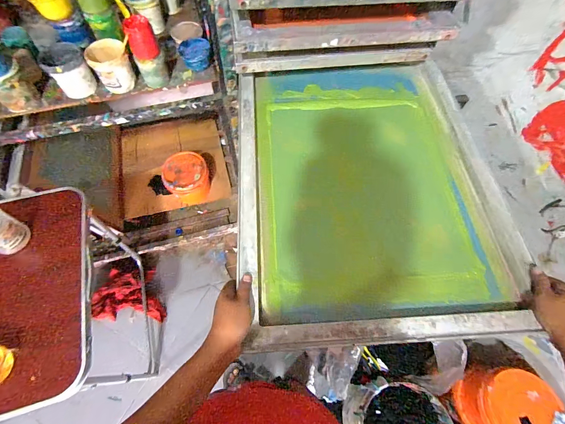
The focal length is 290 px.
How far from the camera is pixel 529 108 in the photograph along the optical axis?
89.2cm

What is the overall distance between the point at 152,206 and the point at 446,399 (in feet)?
4.905

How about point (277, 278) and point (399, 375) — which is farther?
point (399, 375)

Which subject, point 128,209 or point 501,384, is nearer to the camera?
point 501,384

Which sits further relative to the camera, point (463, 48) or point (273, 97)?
point (463, 48)

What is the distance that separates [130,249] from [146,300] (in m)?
0.256

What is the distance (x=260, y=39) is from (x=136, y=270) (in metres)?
1.220

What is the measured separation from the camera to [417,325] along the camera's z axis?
0.462 metres

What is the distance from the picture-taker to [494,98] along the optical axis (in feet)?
3.217

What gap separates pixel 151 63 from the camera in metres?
0.950

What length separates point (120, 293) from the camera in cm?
137.0

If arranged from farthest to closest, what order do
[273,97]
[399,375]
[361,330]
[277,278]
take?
[399,375] → [273,97] → [277,278] → [361,330]

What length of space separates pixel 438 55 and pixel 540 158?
1.684ft

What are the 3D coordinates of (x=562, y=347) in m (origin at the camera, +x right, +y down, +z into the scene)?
(0.405, 0.195, 0.438)

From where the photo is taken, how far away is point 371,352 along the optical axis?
1.072 metres

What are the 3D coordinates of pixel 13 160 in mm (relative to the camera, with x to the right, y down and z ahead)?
(-933, -181, 999)

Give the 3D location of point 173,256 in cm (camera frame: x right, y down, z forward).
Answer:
(-54.1, 21.8, 145.2)

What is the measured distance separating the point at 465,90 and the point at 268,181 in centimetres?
90.8

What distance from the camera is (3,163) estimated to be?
0.984 meters

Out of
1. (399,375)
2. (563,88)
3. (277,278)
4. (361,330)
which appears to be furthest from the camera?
(399,375)

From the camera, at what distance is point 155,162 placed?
1.711 metres

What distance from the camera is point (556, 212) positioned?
0.881 meters

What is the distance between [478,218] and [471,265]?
0.100 m
